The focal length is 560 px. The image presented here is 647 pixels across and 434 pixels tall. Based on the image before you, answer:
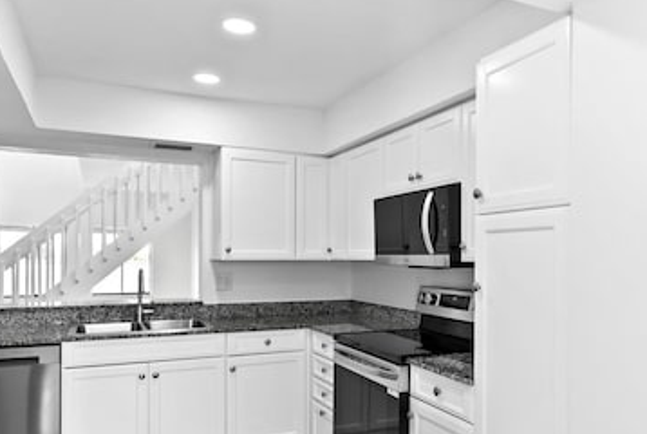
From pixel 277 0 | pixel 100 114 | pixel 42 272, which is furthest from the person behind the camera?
pixel 42 272

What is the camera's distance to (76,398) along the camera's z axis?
3087mm

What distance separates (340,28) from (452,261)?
116cm

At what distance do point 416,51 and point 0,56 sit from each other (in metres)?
1.80

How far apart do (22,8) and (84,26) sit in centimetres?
25

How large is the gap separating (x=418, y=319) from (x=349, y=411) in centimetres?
79

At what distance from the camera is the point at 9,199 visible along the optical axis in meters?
6.90

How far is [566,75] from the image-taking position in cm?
169

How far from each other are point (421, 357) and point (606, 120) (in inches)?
50.4

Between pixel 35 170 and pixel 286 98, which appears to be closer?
pixel 286 98

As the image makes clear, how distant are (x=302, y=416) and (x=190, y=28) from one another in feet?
7.79

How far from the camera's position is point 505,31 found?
2291mm

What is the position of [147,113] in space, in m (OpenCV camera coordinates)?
(-1.06, -0.62, 3.56)

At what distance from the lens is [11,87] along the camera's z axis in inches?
103

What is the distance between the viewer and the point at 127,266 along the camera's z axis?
7.13 metres

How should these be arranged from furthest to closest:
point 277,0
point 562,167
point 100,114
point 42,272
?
point 42,272 → point 100,114 → point 277,0 → point 562,167

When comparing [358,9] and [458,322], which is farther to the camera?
[458,322]

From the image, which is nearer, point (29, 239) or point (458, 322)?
point (458, 322)

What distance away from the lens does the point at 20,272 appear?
4204 mm

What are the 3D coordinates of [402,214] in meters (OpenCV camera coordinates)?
(0.40, -0.01, 2.80)

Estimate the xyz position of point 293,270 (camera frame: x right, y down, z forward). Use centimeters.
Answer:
(-22, 41, 425)

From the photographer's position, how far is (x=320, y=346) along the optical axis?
3.48 m

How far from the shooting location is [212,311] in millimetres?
3991
